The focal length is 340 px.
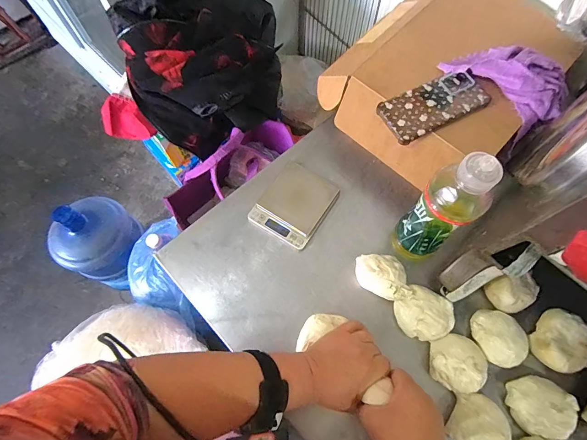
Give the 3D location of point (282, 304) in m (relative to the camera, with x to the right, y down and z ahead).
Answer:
(-0.017, 0.125, 0.507)

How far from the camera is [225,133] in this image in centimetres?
79.5

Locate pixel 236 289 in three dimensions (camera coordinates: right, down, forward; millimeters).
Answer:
(-86, 105, 515)

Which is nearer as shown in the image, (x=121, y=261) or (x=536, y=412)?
(x=536, y=412)

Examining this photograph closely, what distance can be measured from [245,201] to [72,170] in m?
1.339

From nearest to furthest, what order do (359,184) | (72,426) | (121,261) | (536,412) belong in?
(72,426) < (536,412) < (359,184) < (121,261)

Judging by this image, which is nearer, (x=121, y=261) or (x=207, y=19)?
(x=207, y=19)

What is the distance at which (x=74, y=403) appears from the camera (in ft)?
0.812

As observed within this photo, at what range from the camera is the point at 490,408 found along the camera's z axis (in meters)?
0.429

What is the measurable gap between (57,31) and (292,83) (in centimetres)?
155.9

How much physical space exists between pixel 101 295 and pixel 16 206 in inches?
23.81

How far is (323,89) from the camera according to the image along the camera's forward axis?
2.015 ft

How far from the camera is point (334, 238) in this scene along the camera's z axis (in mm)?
550

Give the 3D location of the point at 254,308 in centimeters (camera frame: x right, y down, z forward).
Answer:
(-5.7, 13.0, 50.5)

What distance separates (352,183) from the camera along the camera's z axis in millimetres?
584

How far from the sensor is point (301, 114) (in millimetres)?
1029

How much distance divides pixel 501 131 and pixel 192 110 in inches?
23.65

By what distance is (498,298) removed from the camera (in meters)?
0.477

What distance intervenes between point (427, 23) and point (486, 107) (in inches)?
8.11

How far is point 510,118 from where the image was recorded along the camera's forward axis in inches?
20.44

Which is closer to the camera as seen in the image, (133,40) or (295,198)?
(295,198)

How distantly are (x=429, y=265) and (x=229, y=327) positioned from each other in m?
0.314

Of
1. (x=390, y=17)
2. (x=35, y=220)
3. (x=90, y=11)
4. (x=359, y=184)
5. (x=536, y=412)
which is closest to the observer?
(x=536, y=412)
